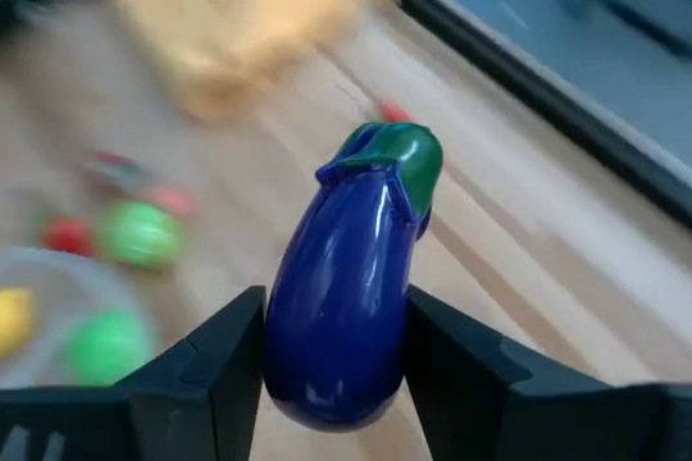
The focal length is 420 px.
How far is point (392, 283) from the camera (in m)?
0.087
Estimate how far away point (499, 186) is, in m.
0.328
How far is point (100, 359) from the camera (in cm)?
25.5
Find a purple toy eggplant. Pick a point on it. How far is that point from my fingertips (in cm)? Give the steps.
Where the fingertips would meet: pixel (335, 303), depth: about 10.9 cm
Purple toy eggplant: pixel (335, 318), depth: about 8.3 cm
Ahead = object depth - fingertip depth = 8.3 - 10.9 = -2.6 cm
Right of the fingertips: about -0.3 cm
Down from the fingertips: about -0.1 cm
Total distance = sqrt(ahead^2 + right^2 + down^2) = sqrt((-2.6)^2 + (-0.3)^2 + (-0.1)^2) = 2.6 cm
